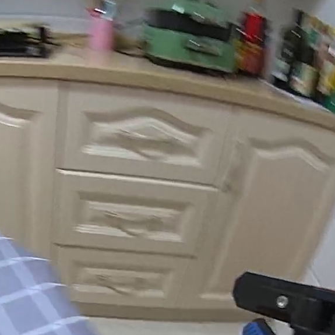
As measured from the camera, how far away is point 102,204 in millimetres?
898

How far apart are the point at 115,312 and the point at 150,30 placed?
871 millimetres

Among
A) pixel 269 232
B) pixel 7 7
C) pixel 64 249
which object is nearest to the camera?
pixel 64 249

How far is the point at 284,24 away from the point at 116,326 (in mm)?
1294

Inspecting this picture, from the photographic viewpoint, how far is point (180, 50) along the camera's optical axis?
2.958ft

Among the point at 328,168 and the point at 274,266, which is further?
the point at 274,266

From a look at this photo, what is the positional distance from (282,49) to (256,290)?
3.469 feet

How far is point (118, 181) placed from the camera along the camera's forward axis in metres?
0.881

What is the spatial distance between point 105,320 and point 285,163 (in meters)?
0.743

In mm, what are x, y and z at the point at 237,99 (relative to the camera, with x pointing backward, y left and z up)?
(-845, -169, 165)

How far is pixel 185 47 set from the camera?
898 mm

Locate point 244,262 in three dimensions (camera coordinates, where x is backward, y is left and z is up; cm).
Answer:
(-105.9, -24.2, -28.1)

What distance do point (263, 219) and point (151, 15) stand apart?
26.00 inches

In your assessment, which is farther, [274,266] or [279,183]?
[274,266]

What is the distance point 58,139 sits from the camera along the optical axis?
2.657 feet

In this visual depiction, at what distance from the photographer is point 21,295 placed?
233 millimetres

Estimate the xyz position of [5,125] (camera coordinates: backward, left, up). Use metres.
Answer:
(-0.770, 0.369, 0.108)

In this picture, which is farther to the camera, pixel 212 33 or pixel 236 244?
pixel 236 244

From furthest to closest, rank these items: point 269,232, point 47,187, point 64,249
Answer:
1. point 269,232
2. point 64,249
3. point 47,187

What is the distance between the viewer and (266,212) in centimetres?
99.2

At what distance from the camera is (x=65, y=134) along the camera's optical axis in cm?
80.7

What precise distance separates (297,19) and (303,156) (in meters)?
0.449

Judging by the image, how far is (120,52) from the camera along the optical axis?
1092 mm
